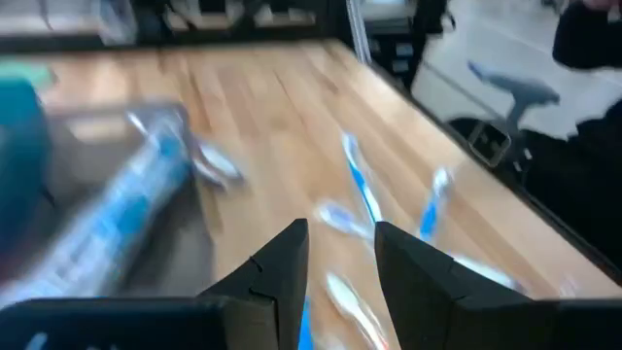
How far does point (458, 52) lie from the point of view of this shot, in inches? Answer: 120.6 inches
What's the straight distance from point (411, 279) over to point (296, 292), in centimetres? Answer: 2.9 centimetres
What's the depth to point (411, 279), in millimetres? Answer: 76 millimetres
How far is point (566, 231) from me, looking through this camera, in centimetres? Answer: 32.0 centimetres
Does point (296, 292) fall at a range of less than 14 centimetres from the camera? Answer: Yes
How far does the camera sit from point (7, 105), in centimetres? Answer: 32.6 centimetres
